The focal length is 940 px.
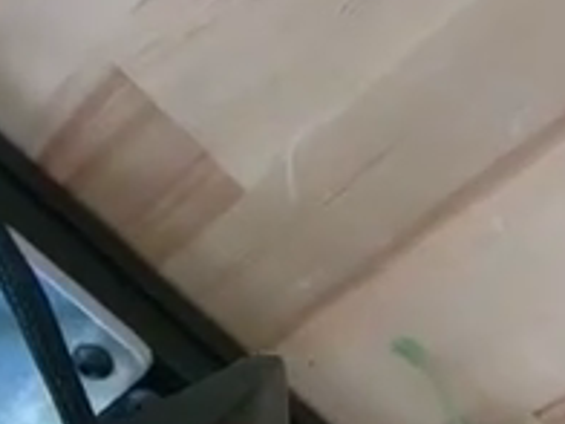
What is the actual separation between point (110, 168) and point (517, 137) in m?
0.094

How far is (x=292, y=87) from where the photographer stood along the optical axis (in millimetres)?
204

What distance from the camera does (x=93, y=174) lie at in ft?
0.757

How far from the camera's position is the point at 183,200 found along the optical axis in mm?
227

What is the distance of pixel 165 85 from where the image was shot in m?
0.213

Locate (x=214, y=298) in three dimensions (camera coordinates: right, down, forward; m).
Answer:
(-0.015, 0.021, 0.238)

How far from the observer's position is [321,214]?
21.7 cm

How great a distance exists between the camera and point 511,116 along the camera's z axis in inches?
7.52

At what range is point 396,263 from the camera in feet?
0.712

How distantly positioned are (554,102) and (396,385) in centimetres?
8.6

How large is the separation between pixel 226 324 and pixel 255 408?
0.145m

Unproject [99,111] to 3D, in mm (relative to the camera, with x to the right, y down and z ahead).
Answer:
(-39, -22, 222)

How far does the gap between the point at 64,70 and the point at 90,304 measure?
0.051m

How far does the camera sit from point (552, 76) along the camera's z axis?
0.184 meters

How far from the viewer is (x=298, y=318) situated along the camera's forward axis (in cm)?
23.3

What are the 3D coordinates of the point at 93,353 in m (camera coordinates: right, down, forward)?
(-0.040, 0.031, 0.220)

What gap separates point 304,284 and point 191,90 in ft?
0.171

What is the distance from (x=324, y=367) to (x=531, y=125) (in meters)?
0.085
